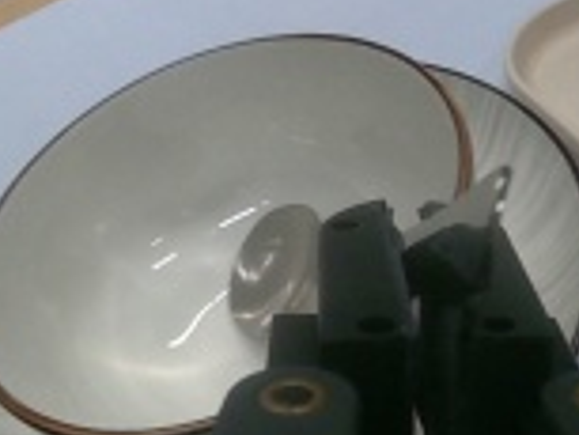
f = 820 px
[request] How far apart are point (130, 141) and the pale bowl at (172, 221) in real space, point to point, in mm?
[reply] Approx. 25 mm
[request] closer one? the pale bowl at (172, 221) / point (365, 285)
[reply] Point (365, 285)
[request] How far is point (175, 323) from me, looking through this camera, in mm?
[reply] Approx. 232 mm
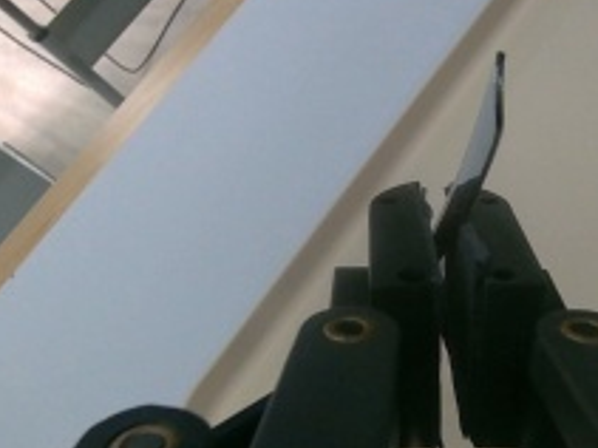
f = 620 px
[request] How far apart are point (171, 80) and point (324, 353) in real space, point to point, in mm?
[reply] Approx. 449 mm
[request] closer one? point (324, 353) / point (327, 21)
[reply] Point (324, 353)
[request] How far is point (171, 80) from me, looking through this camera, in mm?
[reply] Approx. 494 mm
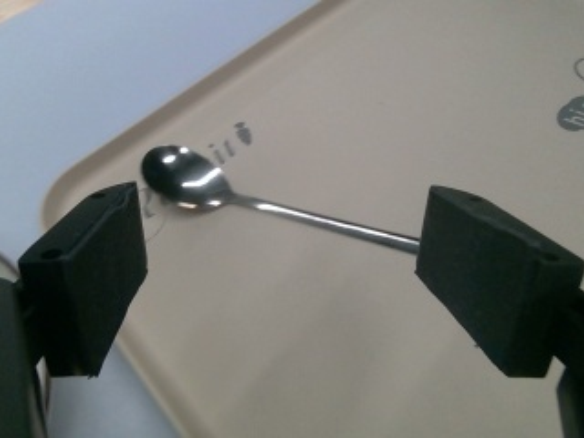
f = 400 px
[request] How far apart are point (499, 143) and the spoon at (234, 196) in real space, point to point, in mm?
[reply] Approx. 149 mm
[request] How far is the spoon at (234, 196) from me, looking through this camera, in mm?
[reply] Approx. 218 mm
